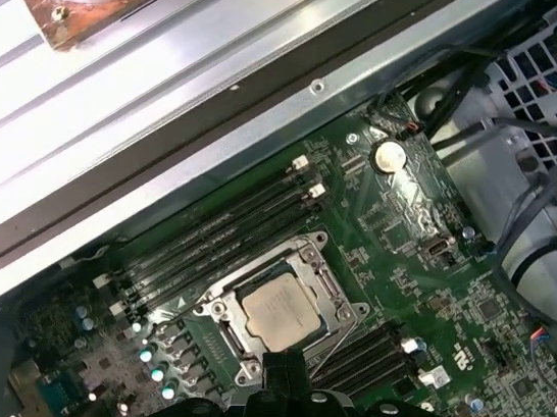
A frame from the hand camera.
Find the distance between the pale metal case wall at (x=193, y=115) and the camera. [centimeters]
11.9 centimeters.
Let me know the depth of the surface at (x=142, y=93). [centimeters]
29.2 centimeters.
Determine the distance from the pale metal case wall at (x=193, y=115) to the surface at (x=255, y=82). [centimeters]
2.1 centimeters.
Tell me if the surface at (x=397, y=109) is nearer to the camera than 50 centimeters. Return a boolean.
True
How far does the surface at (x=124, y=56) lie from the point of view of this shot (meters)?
0.291 meters.
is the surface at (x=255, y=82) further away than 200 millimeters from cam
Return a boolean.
False
